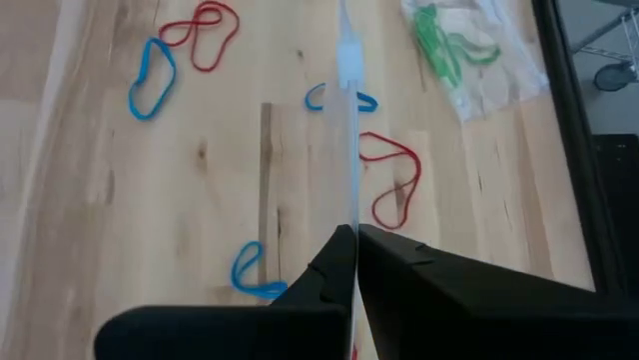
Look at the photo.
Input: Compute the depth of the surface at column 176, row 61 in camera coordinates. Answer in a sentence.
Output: The distance between the lens and the surface at column 176, row 61 is 298 mm.
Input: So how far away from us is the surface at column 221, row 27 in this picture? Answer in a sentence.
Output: The distance between the lens and the surface at column 221, row 27 is 317 mm.
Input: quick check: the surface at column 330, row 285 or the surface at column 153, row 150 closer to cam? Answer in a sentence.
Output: The nearer to the camera, of the surface at column 330, row 285 and the surface at column 153, row 150, is the surface at column 330, row 285.
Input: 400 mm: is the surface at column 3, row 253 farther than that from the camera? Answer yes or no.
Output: no
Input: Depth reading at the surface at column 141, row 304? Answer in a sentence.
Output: Seen from the camera, the surface at column 141, row 304 lies at a depth of 244 mm.
